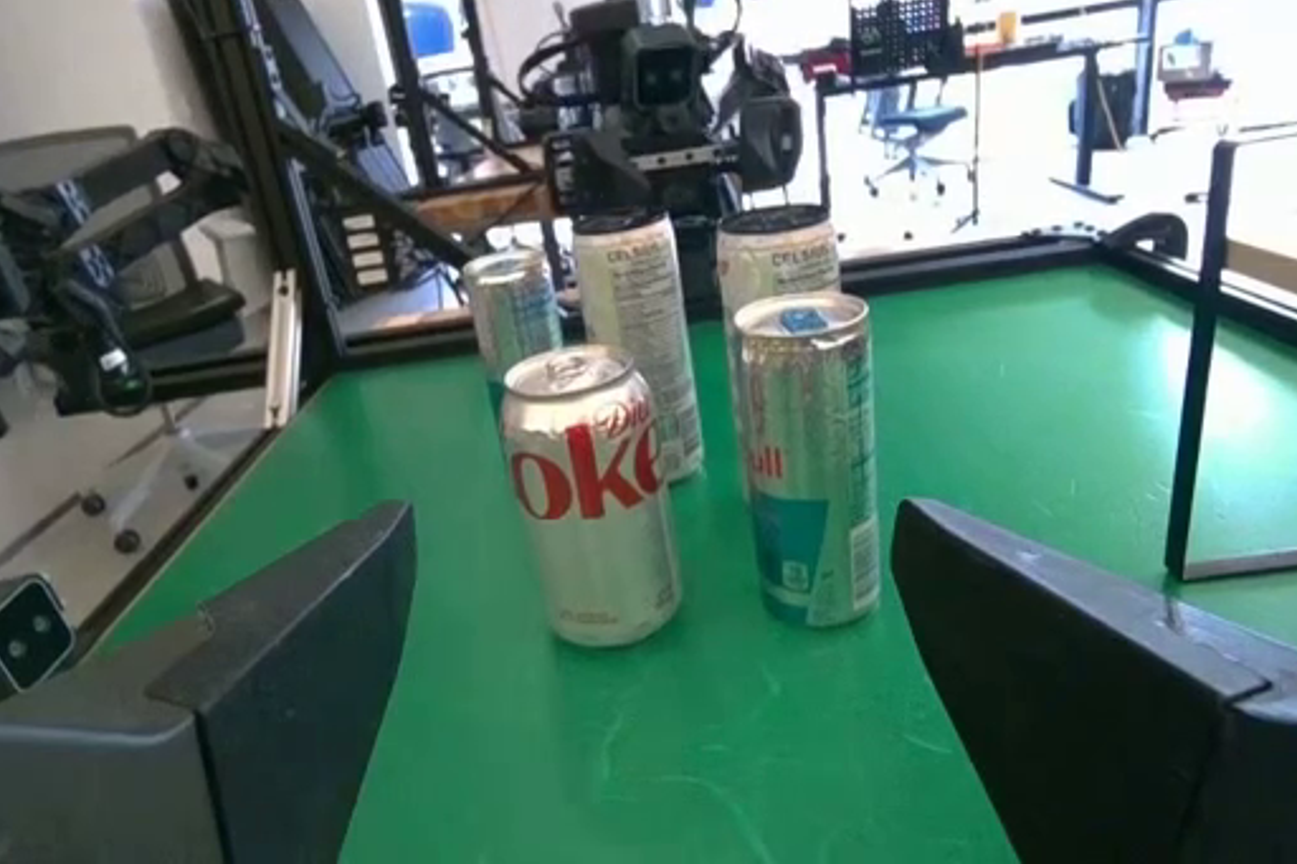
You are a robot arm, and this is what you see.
### To correct an aim that landed on the Diet Coke can seen at (x=581, y=421) when the blue-tabbed can seen at (x=806, y=330) was the target, which way in the image should it move, right or left?
Right.

### Suppose the frame were flipped horizontally; would the Diet Coke can seen at (x=581, y=421) then be leftward of the blue-tabbed can seen at (x=806, y=330)?
No.

